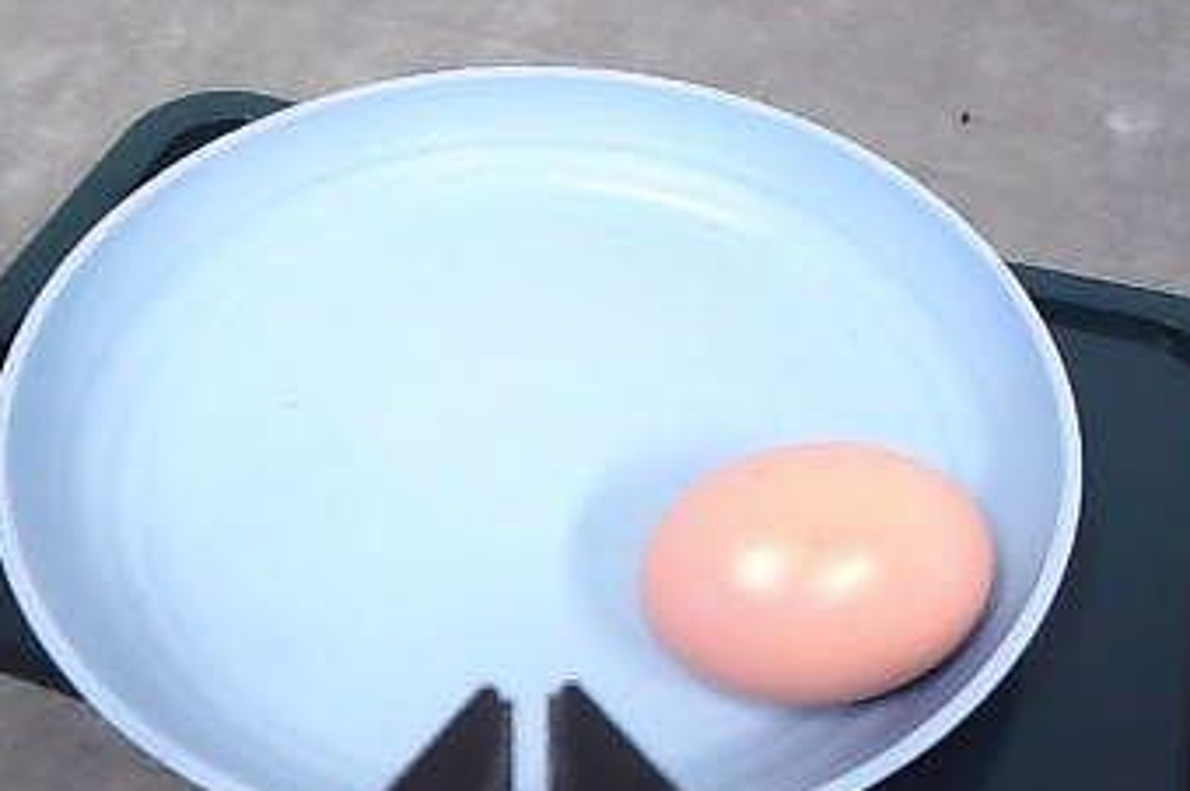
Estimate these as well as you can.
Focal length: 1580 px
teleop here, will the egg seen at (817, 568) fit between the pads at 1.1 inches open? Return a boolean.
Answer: false
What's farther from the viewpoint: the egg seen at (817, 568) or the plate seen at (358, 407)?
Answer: the plate
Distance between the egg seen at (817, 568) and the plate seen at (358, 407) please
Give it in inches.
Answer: 4.2 inches
